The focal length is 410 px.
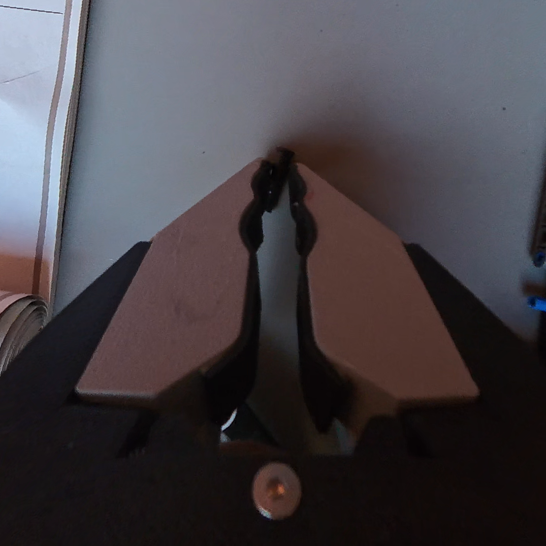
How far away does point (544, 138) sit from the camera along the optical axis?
0.152 metres

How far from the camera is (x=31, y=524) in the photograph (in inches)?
2.09

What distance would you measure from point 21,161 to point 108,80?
42 millimetres

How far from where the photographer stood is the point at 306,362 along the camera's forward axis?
79mm

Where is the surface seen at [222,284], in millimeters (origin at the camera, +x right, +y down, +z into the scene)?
(-11, 1, 86)

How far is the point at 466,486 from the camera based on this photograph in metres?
0.055

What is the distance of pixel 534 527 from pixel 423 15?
16.2 cm

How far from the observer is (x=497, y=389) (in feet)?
0.225

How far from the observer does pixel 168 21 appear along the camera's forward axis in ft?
0.467

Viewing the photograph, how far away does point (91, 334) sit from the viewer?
77mm

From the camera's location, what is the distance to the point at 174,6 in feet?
0.465

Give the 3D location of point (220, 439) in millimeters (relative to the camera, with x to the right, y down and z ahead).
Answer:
(-18, 54, 151)

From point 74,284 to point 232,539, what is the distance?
0.124 metres
